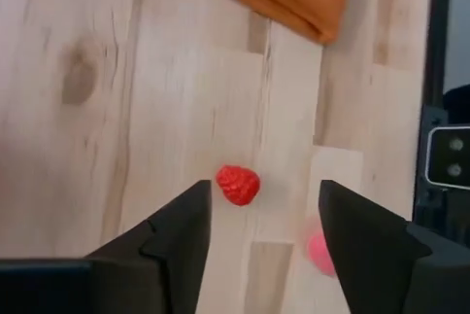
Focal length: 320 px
Operator: Which way should the end effector shift to line up with the small red raspberry, left or right? Return JSON.
Robot: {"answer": "left"}
Operator: How far is it, along the gripper's heading, from the fingertips to the small red raspberry (cm)? Return JSON.
Robot: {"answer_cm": 7.4}
